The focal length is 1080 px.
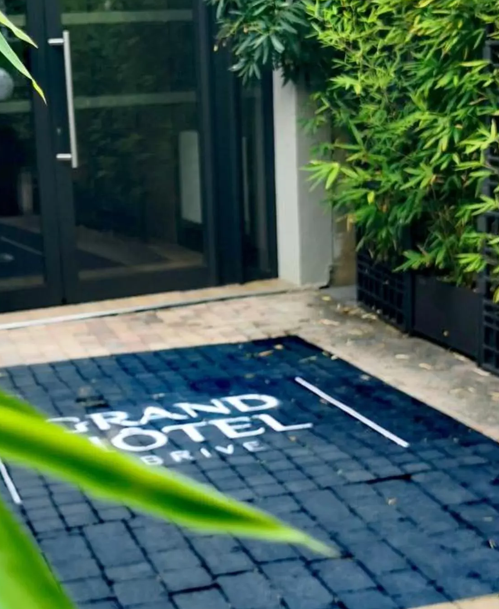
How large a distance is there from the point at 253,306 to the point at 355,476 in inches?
98.3

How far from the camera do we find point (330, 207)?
6214 millimetres

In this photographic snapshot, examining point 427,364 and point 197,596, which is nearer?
point 197,596

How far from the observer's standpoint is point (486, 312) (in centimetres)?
495

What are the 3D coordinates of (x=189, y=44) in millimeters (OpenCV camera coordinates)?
(-359, -1555, 6322)

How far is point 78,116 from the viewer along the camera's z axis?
20.0 ft

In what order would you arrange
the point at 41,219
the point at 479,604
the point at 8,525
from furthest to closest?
the point at 41,219 > the point at 479,604 > the point at 8,525

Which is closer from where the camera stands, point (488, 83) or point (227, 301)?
point (488, 83)

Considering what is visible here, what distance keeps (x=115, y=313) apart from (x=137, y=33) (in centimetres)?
164

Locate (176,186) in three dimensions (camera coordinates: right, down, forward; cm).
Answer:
(-45, -72, 651)

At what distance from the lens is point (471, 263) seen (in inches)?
191

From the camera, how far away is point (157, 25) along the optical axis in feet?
20.4

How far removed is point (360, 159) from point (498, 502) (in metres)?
2.45

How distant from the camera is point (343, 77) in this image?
5.41 metres

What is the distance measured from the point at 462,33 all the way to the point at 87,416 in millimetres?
2317

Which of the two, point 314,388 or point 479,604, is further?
point 314,388

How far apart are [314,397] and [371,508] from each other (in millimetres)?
1153

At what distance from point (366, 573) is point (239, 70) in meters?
3.70

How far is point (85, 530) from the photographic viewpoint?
350cm

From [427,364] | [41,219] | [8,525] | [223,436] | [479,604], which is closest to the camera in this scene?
[8,525]

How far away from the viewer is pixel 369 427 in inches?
171

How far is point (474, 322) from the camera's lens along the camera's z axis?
5.12m

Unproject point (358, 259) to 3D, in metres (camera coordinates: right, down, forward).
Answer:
(0.63, -0.26, 6.24)
